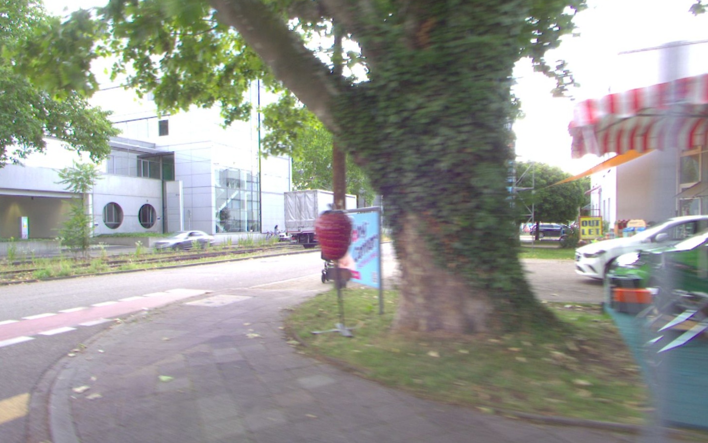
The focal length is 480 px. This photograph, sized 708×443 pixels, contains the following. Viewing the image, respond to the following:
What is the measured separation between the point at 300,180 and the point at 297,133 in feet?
179

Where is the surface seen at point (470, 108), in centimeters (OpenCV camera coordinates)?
(103, -96, 435)

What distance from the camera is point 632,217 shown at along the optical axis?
73.8ft

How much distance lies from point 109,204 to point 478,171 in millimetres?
49340

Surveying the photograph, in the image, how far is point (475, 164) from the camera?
4498mm

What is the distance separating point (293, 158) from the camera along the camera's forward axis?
1219cm

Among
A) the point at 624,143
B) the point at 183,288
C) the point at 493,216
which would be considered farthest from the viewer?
the point at 183,288

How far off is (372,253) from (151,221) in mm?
52546

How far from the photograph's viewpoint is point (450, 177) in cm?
463

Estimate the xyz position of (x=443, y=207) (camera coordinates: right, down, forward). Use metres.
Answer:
(0.87, -0.13, 4.73)

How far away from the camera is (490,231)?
4.72m

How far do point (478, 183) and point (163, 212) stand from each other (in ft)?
164

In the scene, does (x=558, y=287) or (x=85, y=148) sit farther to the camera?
(x=85, y=148)

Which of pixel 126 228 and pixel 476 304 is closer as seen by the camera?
pixel 476 304

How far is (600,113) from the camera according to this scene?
3970 millimetres

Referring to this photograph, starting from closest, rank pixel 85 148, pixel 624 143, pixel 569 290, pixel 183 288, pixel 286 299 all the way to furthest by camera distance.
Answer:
pixel 624 143
pixel 286 299
pixel 569 290
pixel 183 288
pixel 85 148

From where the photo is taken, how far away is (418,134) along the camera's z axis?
15.3 ft

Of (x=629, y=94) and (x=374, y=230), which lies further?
(x=374, y=230)

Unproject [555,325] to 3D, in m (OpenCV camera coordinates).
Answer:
(2.13, 1.06, 5.20)

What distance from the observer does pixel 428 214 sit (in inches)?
190

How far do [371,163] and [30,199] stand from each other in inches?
2003

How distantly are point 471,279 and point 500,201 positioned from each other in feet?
2.70

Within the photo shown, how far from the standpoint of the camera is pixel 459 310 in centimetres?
497
